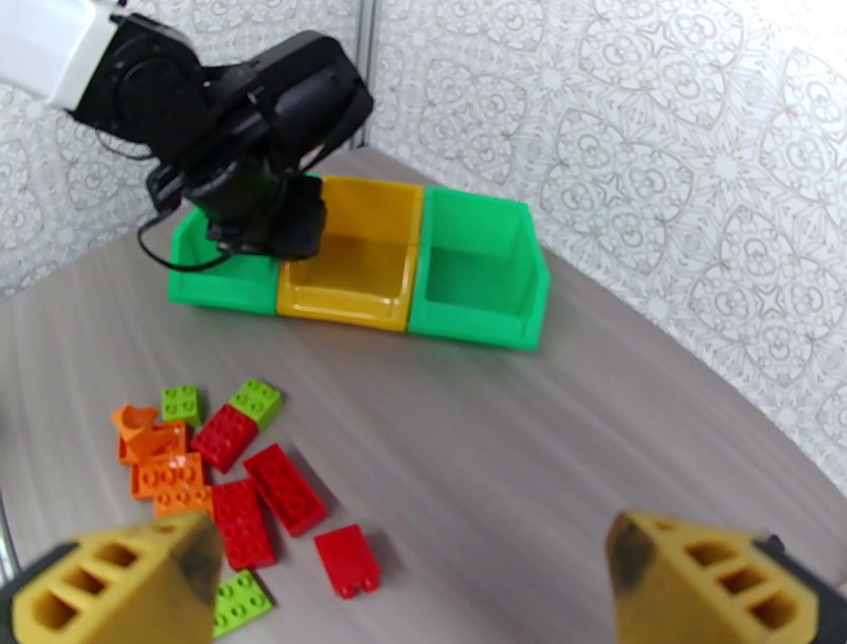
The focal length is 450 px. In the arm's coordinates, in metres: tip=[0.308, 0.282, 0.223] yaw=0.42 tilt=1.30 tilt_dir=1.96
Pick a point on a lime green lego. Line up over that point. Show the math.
Lime green lego: pixel (257, 398)
Spot straight below the gripper: (392, 637)
Gap right in the image ~ -0.114 m
Gap up in the image ~ 0.171 m
Image right, in the arm's axes = (cos(yaw), sin(yaw)) = (cos(0.42), sin(0.42)) = (0.913, 0.408)
Image up, in the arm's axes = (-sin(yaw), cos(yaw)) = (-0.408, 0.913)
Move = gap right * image right + gap up * image up = -0.114 * (0.913, 0.408) + 0.171 * (-0.408, 0.913) = (-0.174, 0.110) m
Goal = tip + move = (0.308, 0.282) + (-0.174, 0.110) = (0.134, 0.392) m
Length of the move = sqrt((-0.174)**2 + 0.110**2) = 0.206 m
Already lined up (within 0.02 m)? 0.206 >= 0.02, so no
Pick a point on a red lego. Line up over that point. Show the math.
Red lego: pixel (284, 488)
Spot straight below the gripper: (392, 637)
Gap right in the image ~ -0.081 m
Gap up in the image ~ 0.101 m
Image right, in the arm's axes = (cos(yaw), sin(yaw)) = (cos(0.42), sin(0.42)) = (0.913, 0.408)
Image up, in the arm's axes = (-sin(yaw), cos(yaw)) = (-0.408, 0.913)
Move = gap right * image right + gap up * image up = -0.081 * (0.913, 0.408) + 0.101 * (-0.408, 0.913) = (-0.115, 0.059) m
Goal = tip + move = (0.308, 0.282) + (-0.115, 0.059) = (0.193, 0.341) m
Length of the move = sqrt((-0.115)**2 + 0.059**2) = 0.129 m
Already lined up (within 0.02 m)? 0.129 >= 0.02, so no
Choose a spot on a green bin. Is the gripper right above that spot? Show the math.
Green bin: pixel (483, 275)
Spot straight below the gripper: (392, 637)
Gap right in the image ~ 0.089 m
Gap up in the image ~ 0.370 m
Image right, in the arm's axes = (cos(yaw), sin(yaw)) = (cos(0.42), sin(0.42)) = (0.913, 0.408)
Image up, in the arm's axes = (-sin(yaw), cos(yaw)) = (-0.408, 0.913)
Move = gap right * image right + gap up * image up = 0.089 * (0.913, 0.408) + 0.370 * (-0.408, 0.913) = (-0.070, 0.374) m
Goal = tip + move = (0.308, 0.282) + (-0.070, 0.374) = (0.238, 0.656) m
Length of the move = sqrt((-0.070)**2 + 0.374**2) = 0.380 m
Lined up (within 0.02 m)? 0.380 >= 0.02, so no
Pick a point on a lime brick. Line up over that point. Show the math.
Lime brick: pixel (180, 400)
Spot straight below the gripper: (392, 637)
Gap right in the image ~ -0.182 m
Gap up in the image ~ 0.160 m
Image right, in the arm's axes = (cos(yaw), sin(yaw)) = (cos(0.42), sin(0.42)) = (0.913, 0.408)
Image up, in the arm's axes = (-sin(yaw), cos(yaw)) = (-0.408, 0.913)
Move = gap right * image right + gap up * image up = -0.182 * (0.913, 0.408) + 0.160 * (-0.408, 0.913) = (-0.231, 0.072) m
Goal = tip + move = (0.308, 0.282) + (-0.231, 0.072) = (0.077, 0.354) m
Length of the move = sqrt((-0.231)**2 + 0.072**2) = 0.242 m
Already lined up (within 0.02 m)? 0.242 >= 0.02, so no
